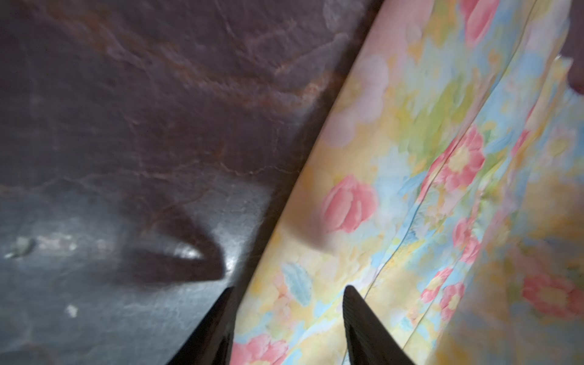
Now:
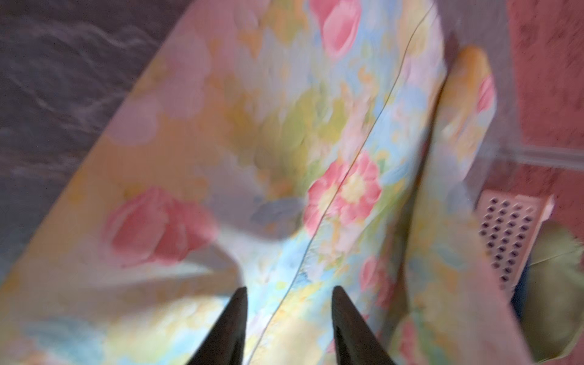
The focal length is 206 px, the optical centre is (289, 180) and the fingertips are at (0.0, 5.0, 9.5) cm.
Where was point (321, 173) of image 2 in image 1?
[443, 150]
